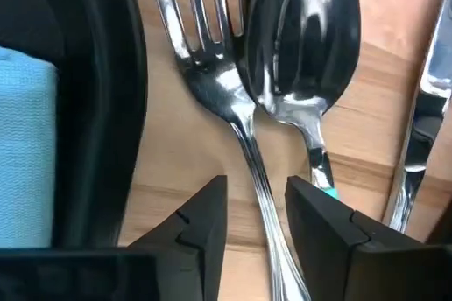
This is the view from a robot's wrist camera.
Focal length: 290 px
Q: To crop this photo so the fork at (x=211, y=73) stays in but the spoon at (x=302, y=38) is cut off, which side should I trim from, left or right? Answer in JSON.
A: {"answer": "right"}
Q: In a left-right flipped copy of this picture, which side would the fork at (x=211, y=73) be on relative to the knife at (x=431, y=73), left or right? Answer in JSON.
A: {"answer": "right"}
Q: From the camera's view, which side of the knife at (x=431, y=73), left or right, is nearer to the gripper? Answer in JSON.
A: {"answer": "left"}
